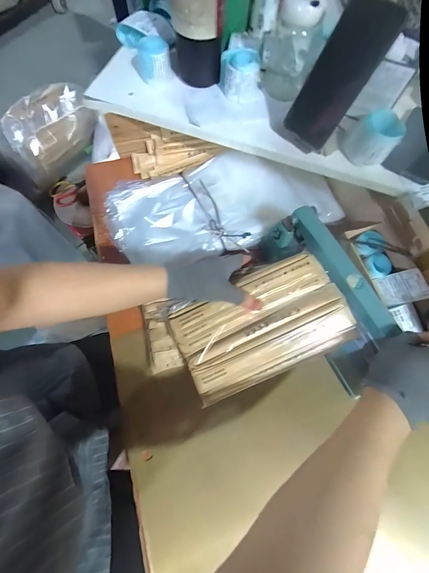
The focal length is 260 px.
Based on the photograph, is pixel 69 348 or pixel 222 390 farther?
pixel 69 348

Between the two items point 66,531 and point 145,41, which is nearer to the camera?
point 66,531

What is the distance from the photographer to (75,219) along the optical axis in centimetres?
94.9

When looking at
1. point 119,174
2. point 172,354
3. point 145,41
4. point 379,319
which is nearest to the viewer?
point 379,319

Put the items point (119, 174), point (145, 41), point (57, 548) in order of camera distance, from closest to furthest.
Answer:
1. point (57, 548)
2. point (145, 41)
3. point (119, 174)

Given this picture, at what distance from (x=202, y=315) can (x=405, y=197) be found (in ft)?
1.239

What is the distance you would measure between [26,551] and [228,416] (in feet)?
0.872

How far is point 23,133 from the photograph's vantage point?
70.1 centimetres

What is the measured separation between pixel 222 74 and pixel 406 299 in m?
0.495

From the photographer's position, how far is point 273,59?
1.517ft

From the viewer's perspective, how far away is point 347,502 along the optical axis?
8.27 inches

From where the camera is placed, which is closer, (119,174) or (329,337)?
(329,337)

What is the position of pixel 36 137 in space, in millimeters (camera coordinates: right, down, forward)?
(-495, -415, 724)

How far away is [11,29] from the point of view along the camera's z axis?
141.4 cm

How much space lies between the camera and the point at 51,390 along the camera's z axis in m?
0.401

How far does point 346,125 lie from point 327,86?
0.113 metres

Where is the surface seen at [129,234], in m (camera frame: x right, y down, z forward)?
(-0.161, -0.098, 0.490)

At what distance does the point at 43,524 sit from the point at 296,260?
14.96 inches

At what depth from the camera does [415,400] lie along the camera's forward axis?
26.9 cm

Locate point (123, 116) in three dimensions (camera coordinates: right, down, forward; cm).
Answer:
(-16.9, -31.5, 48.1)

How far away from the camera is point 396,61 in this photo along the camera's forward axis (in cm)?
37.2

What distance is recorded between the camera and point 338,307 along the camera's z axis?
351 mm

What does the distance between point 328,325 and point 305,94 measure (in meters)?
0.338
